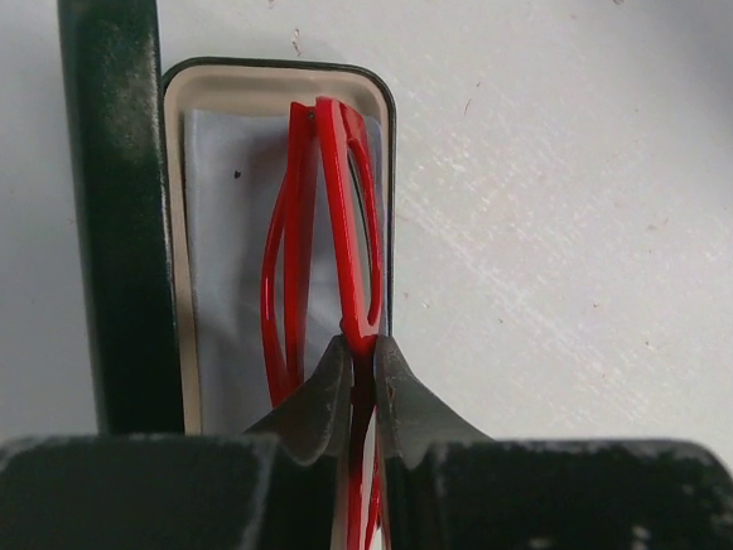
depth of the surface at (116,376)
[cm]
7.8
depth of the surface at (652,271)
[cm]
20.1
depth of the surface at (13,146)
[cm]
14.5
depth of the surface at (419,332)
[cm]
18.3
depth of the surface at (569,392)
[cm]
20.2
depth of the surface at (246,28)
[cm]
15.3
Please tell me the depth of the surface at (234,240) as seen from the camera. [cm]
15.5
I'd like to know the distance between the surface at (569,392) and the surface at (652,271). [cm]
6.1
